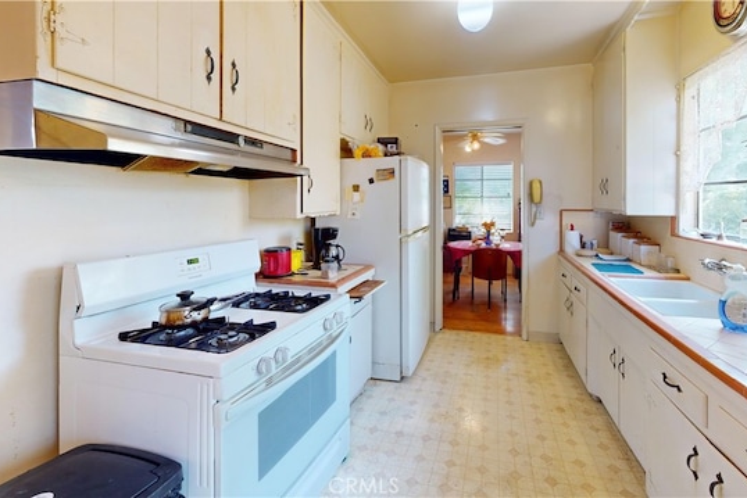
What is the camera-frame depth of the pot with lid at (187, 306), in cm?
127.4
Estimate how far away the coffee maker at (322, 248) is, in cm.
249.8
